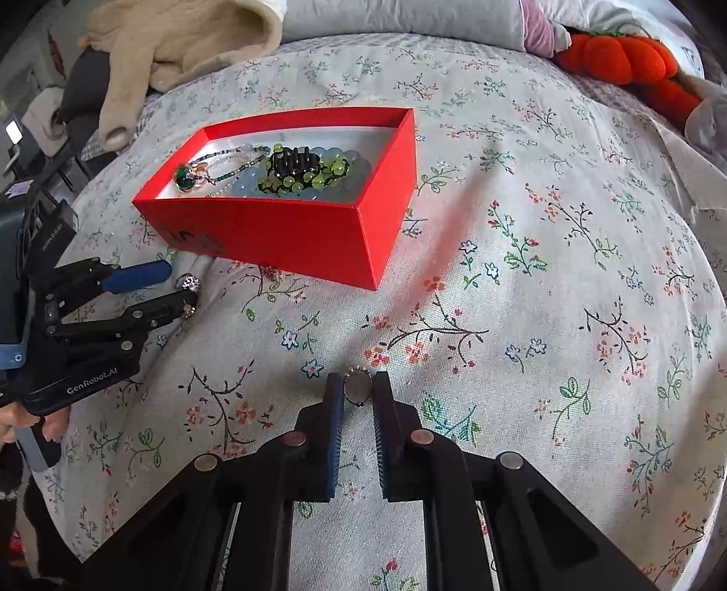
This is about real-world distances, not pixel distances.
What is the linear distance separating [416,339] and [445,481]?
0.266 feet

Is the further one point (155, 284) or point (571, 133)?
point (571, 133)

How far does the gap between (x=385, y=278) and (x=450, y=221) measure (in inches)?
2.26

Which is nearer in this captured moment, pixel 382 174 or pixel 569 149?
pixel 382 174

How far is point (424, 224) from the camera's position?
6.84 inches

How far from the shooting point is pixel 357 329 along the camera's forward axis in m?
0.140

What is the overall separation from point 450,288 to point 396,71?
35.2cm

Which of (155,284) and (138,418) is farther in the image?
(155,284)

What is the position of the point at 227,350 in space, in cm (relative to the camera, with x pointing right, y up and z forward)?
(-7.2, -2.8, 14.1)

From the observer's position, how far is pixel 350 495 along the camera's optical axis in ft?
0.325

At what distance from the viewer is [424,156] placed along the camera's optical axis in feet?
0.678

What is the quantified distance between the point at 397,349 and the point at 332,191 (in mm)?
79

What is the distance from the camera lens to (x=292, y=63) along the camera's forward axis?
357 millimetres

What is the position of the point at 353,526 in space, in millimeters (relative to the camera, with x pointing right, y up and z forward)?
(-4, -93, 91)

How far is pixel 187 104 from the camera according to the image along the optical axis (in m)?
0.442

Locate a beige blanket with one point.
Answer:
(178, 31)

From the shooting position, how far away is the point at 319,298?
15.0 cm

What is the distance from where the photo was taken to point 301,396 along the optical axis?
0.126 meters

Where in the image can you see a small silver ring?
[357,389]
